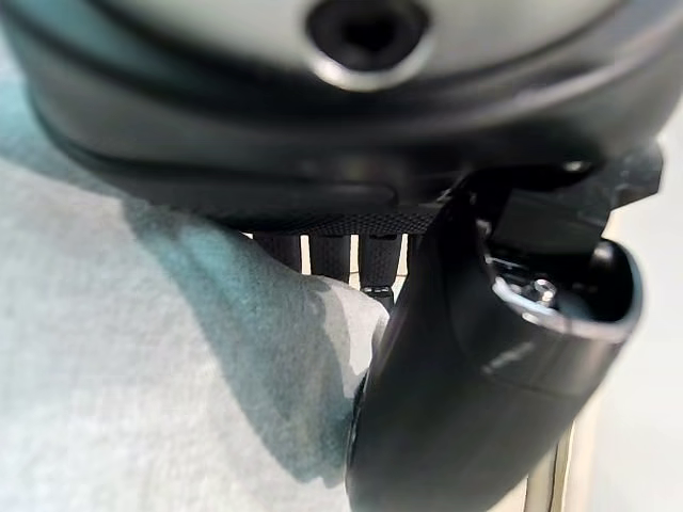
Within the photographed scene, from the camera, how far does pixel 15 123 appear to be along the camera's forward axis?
65 millimetres

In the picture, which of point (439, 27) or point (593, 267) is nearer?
point (439, 27)

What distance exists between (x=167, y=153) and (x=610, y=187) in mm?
92

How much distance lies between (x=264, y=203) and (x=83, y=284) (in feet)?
0.130

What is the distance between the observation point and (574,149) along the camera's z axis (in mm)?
61

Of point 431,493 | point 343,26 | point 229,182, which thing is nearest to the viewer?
point 343,26

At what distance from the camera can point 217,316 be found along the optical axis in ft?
0.271

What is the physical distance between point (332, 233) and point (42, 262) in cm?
6.4

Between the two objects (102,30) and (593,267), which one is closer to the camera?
(102,30)

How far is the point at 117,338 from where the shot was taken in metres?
0.066

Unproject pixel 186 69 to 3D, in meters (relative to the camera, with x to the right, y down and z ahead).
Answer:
(-0.027, -0.031, 0.051)

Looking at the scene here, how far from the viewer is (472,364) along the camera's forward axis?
7.4cm

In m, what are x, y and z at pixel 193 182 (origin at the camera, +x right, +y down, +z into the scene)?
(-0.036, -0.019, 0.071)

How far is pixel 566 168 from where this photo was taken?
2.73 inches

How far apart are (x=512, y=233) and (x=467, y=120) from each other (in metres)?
0.030

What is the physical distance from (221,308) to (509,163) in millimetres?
75

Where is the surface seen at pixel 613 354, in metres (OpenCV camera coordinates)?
(0.057, 0.019, 0.071)

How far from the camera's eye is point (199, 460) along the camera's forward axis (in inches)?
2.86

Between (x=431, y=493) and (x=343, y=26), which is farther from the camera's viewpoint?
(x=431, y=493)

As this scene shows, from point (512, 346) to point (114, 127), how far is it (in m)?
0.091

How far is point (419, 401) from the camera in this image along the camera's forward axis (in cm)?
8.5

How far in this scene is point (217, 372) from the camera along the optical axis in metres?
0.080

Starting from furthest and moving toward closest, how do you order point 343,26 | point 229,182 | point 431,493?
point 431,493, point 229,182, point 343,26
